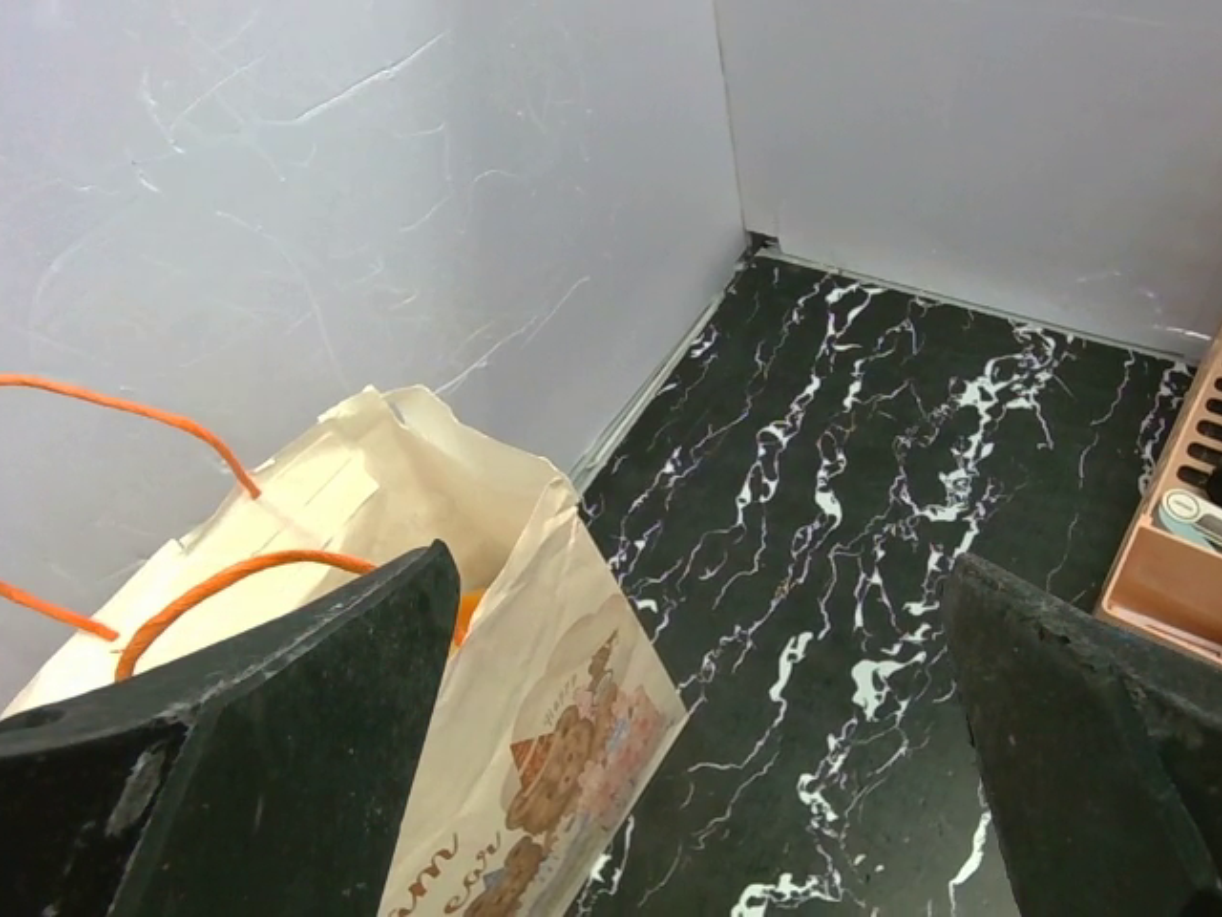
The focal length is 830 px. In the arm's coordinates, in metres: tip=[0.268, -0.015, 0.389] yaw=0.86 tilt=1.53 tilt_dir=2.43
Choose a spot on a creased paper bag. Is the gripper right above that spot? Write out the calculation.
Creased paper bag: at (552, 660)
Where the gripper would land: below the image
Gap right in the image ≈ -0.087 m
Gap up in the image ≈ 0.069 m
Image right, in the arm's axes = (cos(yaw), sin(yaw)) = (cos(0.86), sin(0.86)) = (0.652, 0.758)
Image up, in the arm's axes = (-sin(yaw), cos(yaw)) = (-0.758, 0.652)
Move = gap right × image right + gap up × image up = -0.087 × (0.652, 0.758) + 0.069 × (-0.758, 0.652) = (-0.109, -0.021) m
Target = tip + move = (0.268, -0.015) + (-0.109, -0.021) = (0.159, -0.036) m
Distance to move = √((-0.109)² + (-0.021)²) = 0.111 m
Lined up (within 0.02 m)? 0.111 ≥ 0.02, so no
